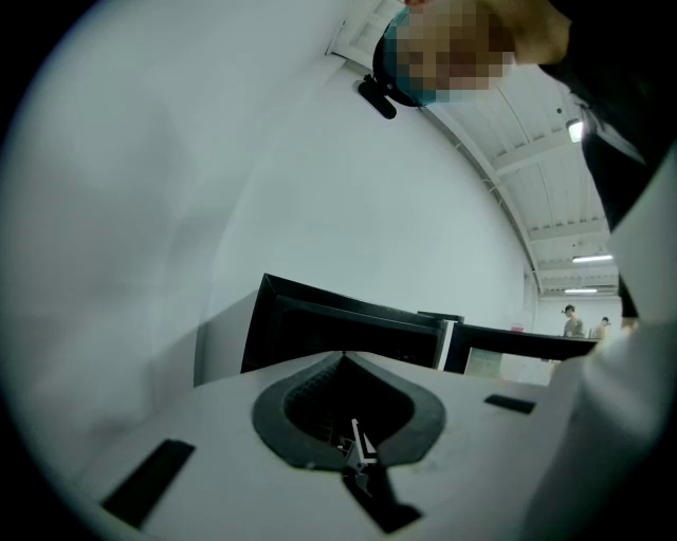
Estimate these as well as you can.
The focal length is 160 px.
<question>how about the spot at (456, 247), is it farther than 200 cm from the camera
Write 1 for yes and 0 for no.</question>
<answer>0</answer>
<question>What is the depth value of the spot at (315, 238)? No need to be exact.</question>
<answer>58 cm</answer>
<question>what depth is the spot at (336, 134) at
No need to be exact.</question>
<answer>63 cm</answer>
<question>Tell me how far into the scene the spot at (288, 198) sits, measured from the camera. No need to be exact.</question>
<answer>53 cm</answer>
